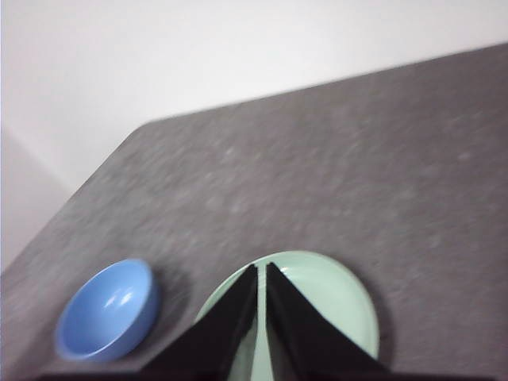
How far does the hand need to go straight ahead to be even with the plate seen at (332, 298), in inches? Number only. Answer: 8.0
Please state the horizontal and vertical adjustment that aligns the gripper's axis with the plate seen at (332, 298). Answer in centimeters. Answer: right: 7.5, then down: 17.0
